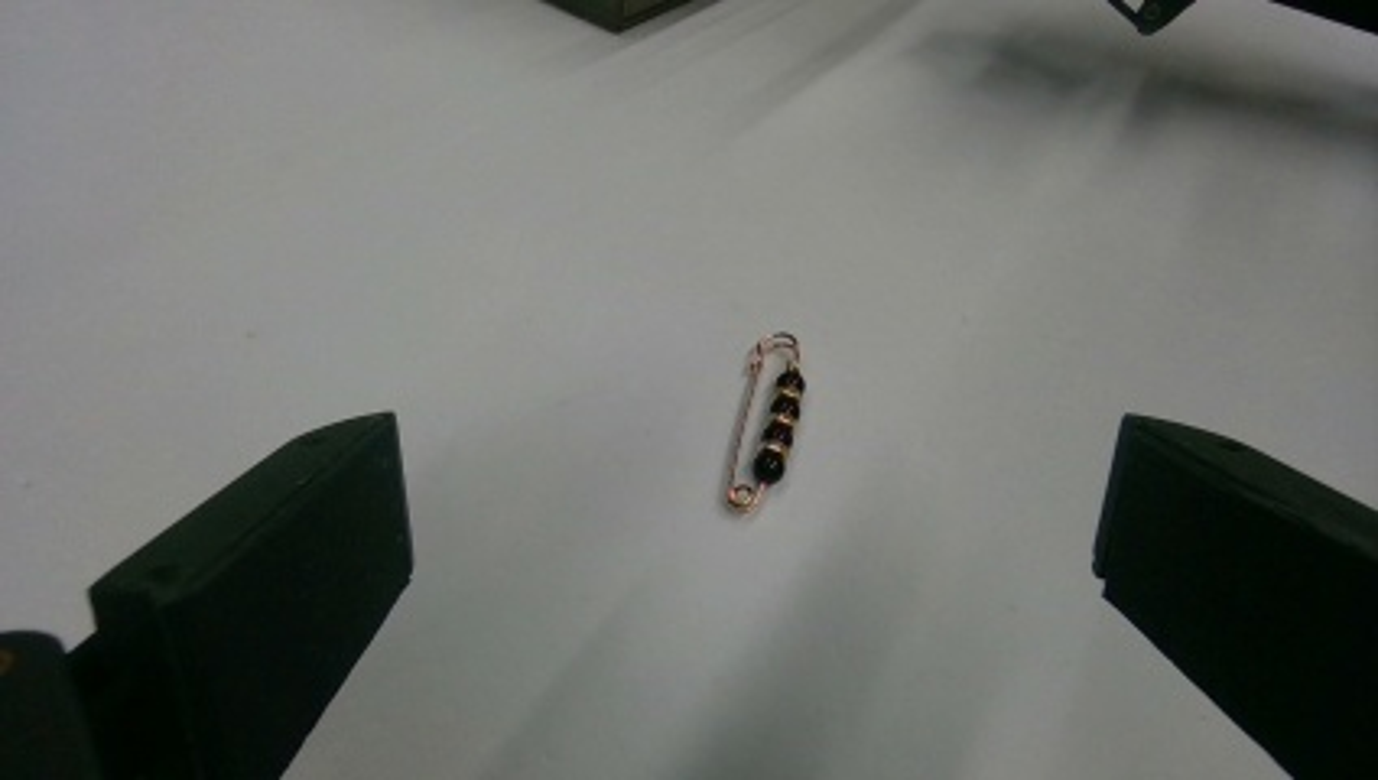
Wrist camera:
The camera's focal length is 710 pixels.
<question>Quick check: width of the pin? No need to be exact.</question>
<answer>14 mm</answer>
